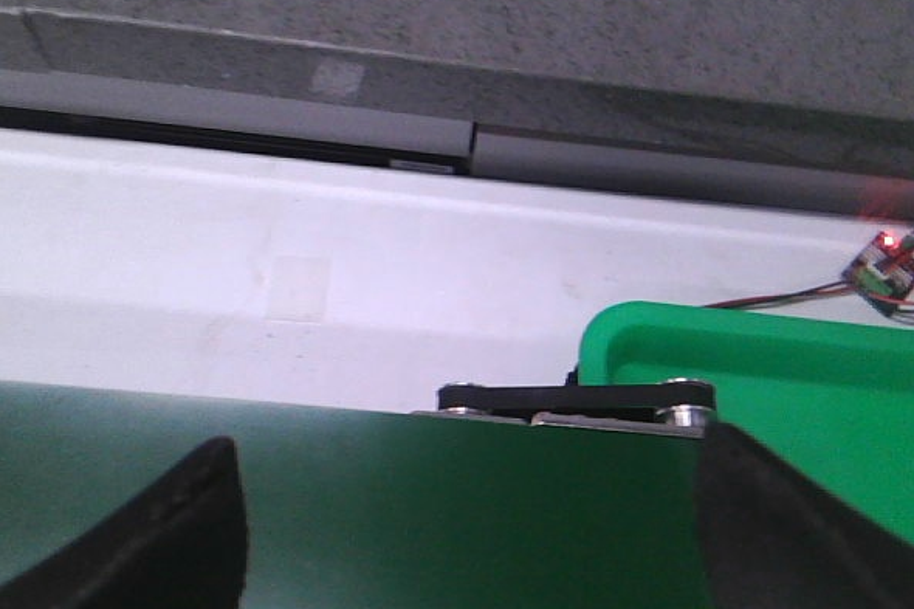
Only counting the approach direction, the small circuit board near (888, 259) is forward of the fingertip plane by three hundred thirty millimetres.
Ignoring sideways offset, the green tray near (810, 394) is ahead of the fingertips along the approach axis by two hundred sixty-five millimetres.
For the fingers to line up with the small circuit board near (888, 259), the hand should shift two hundred forty-two millimetres right.
Aligning the TCP with the green tray near (810, 394) requires a shift to the right.
